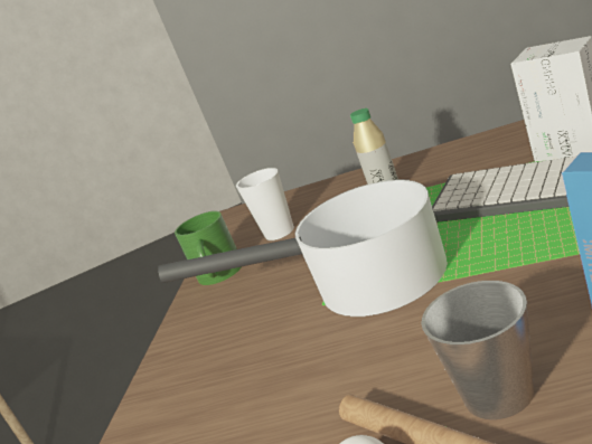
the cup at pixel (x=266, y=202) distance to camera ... 110.1 centimetres
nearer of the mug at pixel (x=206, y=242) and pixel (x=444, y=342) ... pixel (x=444, y=342)
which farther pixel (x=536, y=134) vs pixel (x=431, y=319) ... pixel (x=536, y=134)
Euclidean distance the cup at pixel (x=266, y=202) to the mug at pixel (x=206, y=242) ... 12.0 centimetres
